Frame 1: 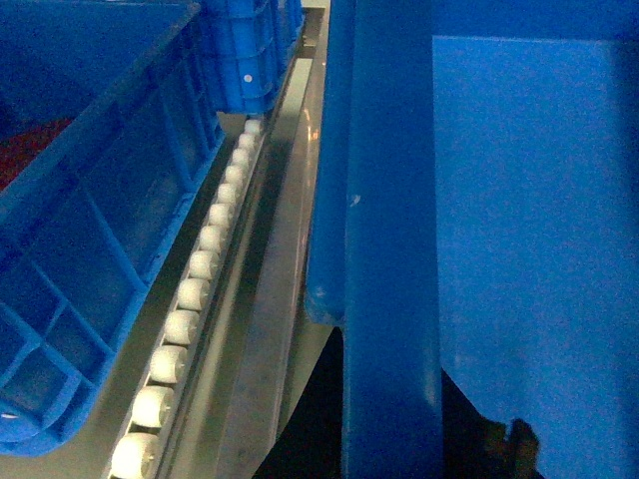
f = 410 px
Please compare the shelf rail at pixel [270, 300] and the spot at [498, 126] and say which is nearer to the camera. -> spot at [498, 126]
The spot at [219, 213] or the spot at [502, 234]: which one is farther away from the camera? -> spot at [219, 213]
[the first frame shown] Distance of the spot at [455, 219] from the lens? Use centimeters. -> 23.5
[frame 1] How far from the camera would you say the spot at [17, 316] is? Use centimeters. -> 21.9
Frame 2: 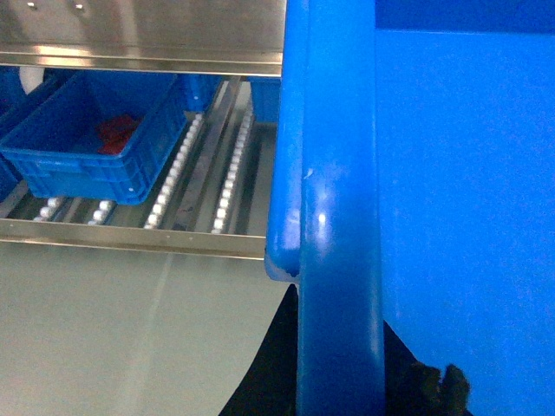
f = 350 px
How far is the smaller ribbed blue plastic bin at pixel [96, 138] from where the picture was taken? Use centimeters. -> 107.0
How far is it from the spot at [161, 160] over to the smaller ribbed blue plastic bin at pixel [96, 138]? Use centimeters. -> 25.9
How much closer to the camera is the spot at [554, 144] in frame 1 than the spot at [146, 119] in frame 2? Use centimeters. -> 65.3
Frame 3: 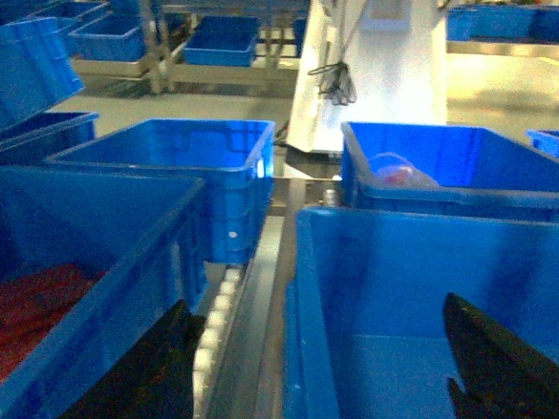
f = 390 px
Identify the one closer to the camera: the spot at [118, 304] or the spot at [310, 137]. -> spot at [118, 304]
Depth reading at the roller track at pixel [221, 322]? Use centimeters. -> 52.2
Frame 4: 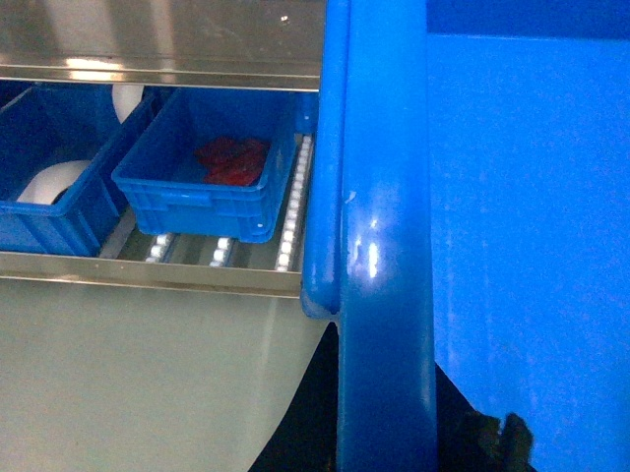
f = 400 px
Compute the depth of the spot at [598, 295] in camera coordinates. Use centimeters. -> 22.5
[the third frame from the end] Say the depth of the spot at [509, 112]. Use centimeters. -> 24.6
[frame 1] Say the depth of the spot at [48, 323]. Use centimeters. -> 24.5
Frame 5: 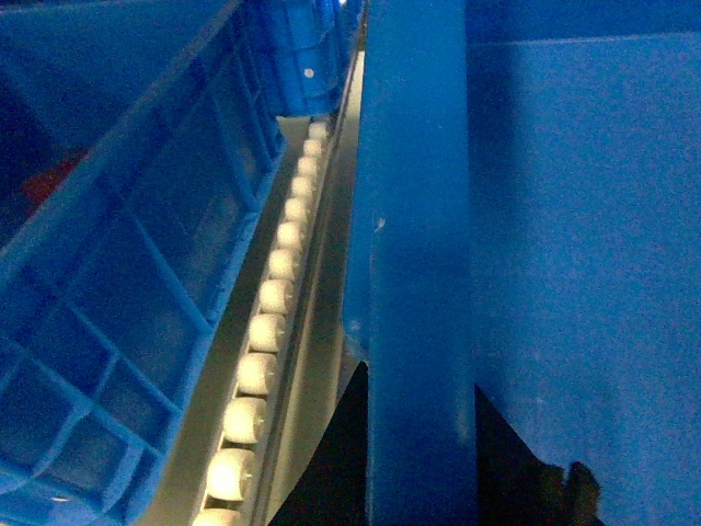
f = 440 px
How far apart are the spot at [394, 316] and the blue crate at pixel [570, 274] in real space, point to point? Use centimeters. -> 19.0
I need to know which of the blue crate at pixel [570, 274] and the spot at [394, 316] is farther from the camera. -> blue crate at pixel [570, 274]
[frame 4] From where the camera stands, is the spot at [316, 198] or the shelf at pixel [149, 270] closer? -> spot at [316, 198]
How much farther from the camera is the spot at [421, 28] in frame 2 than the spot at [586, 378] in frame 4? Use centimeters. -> 5.4
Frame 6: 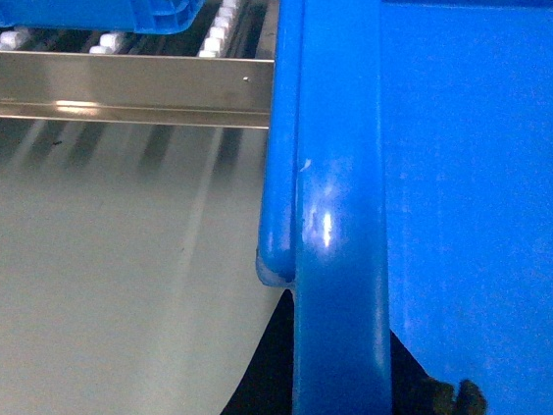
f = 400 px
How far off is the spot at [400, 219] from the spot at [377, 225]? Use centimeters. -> 16.9
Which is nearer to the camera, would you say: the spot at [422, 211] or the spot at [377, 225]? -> spot at [377, 225]
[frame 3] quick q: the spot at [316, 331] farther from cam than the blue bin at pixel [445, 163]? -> No.
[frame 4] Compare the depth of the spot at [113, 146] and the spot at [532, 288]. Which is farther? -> spot at [113, 146]
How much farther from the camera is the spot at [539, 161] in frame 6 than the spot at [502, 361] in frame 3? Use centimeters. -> 15.9
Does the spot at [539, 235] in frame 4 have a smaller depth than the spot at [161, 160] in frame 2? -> Yes.
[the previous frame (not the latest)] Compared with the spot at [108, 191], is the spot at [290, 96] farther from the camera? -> Yes.
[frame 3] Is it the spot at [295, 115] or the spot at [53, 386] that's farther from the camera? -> spot at [295, 115]
